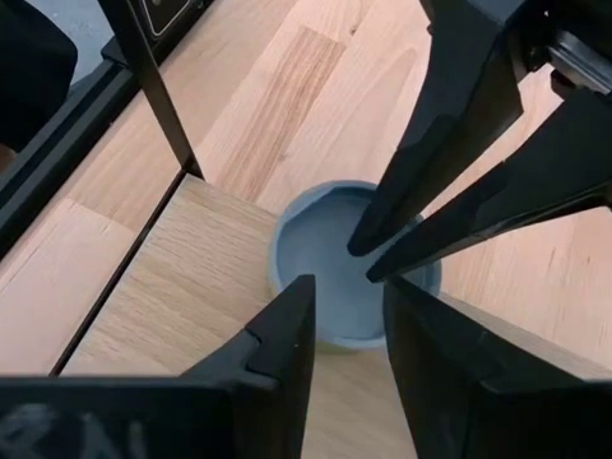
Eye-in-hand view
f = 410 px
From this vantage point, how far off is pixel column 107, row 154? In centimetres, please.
23.4 cm
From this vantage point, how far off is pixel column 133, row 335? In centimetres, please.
16.0 cm
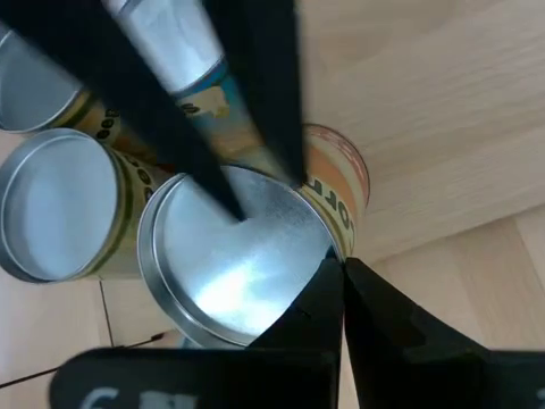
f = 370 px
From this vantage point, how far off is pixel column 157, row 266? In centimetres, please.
13.5 cm
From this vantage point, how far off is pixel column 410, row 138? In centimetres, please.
22.1 cm
